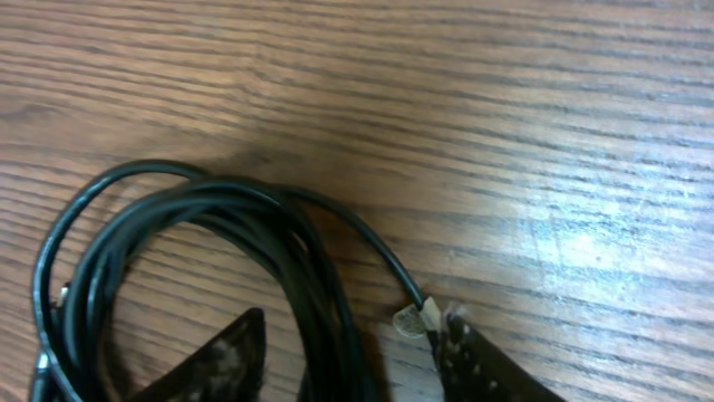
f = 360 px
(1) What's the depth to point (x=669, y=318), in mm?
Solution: 97
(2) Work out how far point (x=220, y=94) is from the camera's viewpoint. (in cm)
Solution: 13.5
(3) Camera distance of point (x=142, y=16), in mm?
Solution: 144
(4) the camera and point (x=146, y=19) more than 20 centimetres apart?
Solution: nope
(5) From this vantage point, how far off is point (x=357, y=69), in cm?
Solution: 12.1
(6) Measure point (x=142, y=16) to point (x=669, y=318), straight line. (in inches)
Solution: 8.2
